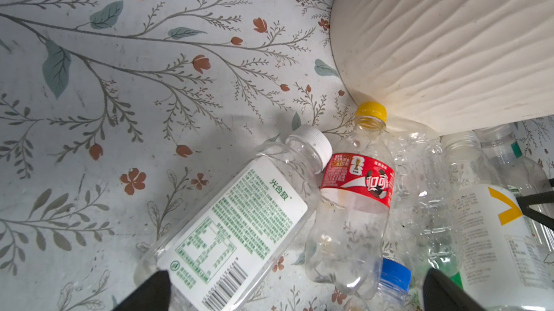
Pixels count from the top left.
the white label seen at x=231, y=238 side relative to gripper (left/right)	left
